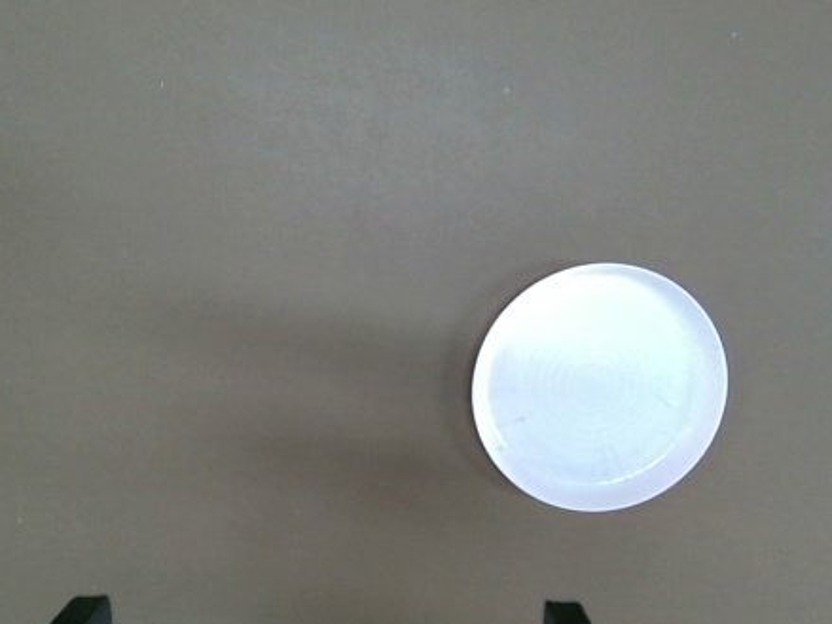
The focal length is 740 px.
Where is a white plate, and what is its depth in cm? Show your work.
Pixel: (599, 382)
Opposite edges: (472, 387), (726, 387)
Apparent size = 726 - 472 = 254 px
Actual size ~ 18.7 cm
Distance from the camera = focal length * actual size / apparent size = 740 * 18.7 / 254 = 54.5 cm
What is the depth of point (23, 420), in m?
0.56
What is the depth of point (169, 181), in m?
0.53
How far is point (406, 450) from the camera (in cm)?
56.1
